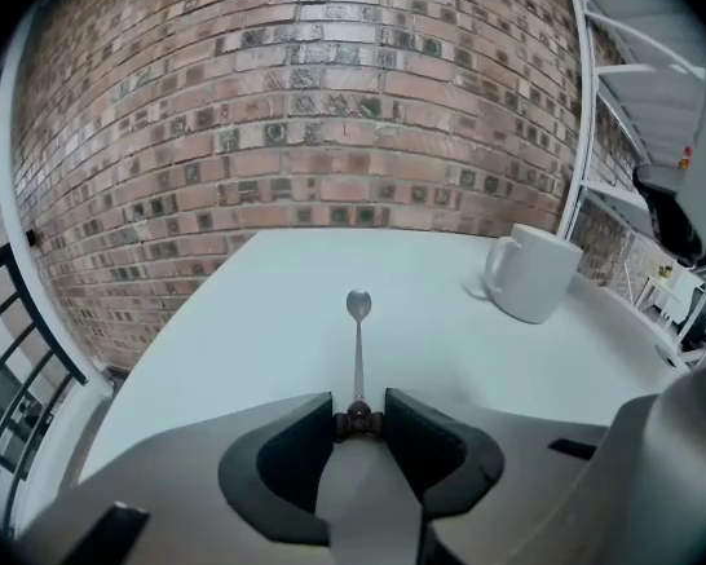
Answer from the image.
> How far apart, point to point, are the cup located at (534, 269) and pixel (400, 277)?
1: 15.6 centimetres 2: 8.7 centimetres
1: 15.6 centimetres
> Which one's nearer, the cup located at (534, 269) or pixel (344, 265)?
1: pixel (344, 265) 2: the cup located at (534, 269)
2: the cup located at (534, 269)
> Tell me the distance from the camera to pixel (517, 401).
1: 19.3 centimetres 2: 9.8 centimetres
2: 9.8 centimetres
> Measure the straight-line distance from pixel (414, 361) to pixel (517, 401).
1: 8.4 centimetres 2: 3.6 centimetres 3: 12.8 centimetres 4: 5.5 centimetres
1: 8.4 centimetres
